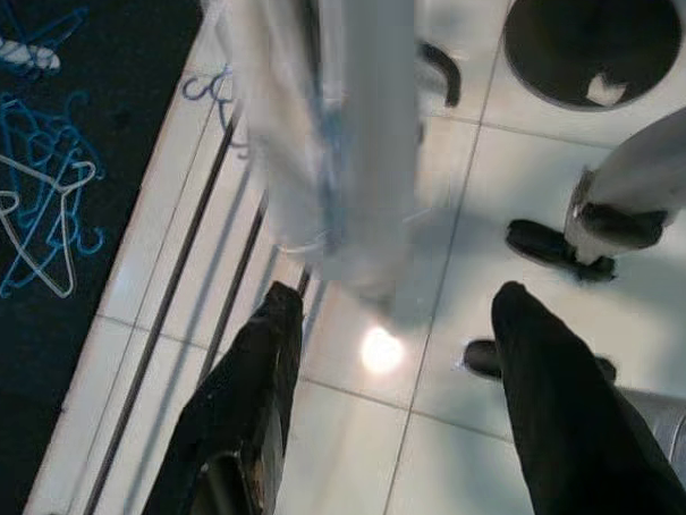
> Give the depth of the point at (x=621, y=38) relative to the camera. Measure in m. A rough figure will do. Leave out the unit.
0.92
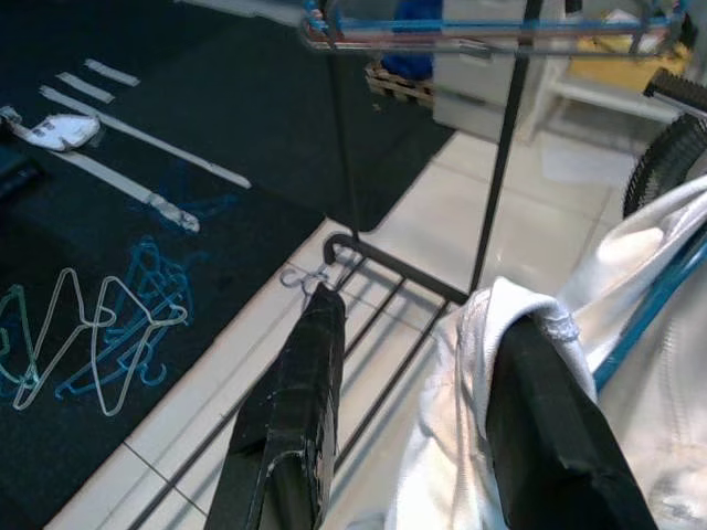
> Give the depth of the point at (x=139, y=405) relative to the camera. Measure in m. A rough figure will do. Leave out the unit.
0.95
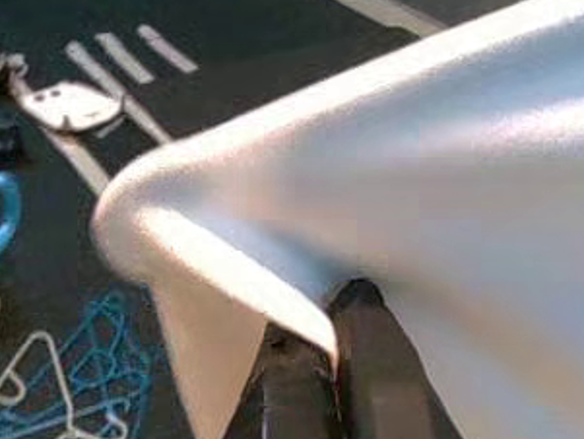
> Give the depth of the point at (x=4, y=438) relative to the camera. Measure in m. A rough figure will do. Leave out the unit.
1.07
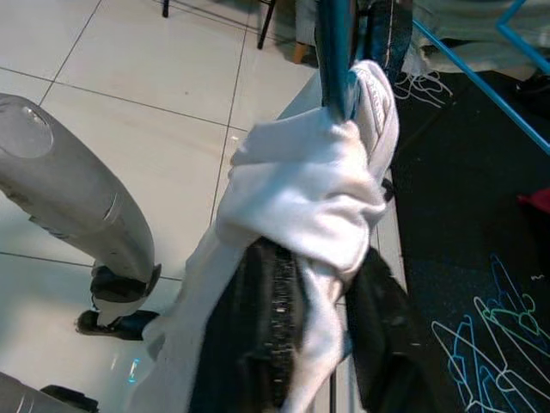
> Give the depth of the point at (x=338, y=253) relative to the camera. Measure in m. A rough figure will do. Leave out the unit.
0.08
